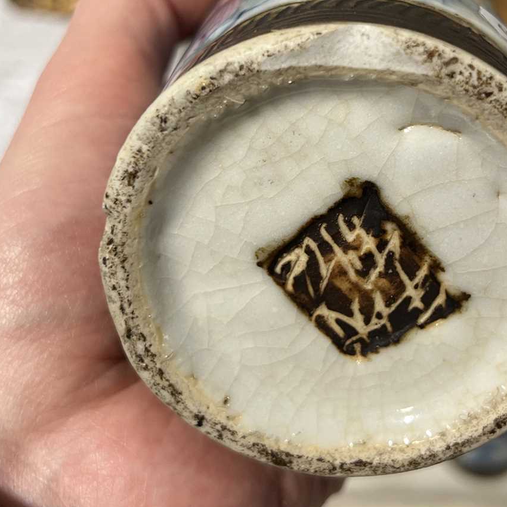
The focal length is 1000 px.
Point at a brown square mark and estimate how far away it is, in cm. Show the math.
Pixel: (362, 274)
Edges: (290, 240), (448, 315)
Size in pixels = √((448 - 290)² + (315 - 240)²) = 175 px
Physical size ≈ 3.4 cm
Depth = focal length × physical size / size in pixels = 1000 × 3.4 / 175 = 19.4 cm
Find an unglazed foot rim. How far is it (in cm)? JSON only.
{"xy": [448, 320], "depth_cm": 19.8}
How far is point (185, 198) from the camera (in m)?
0.190
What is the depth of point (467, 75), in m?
0.172
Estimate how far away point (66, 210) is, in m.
0.244
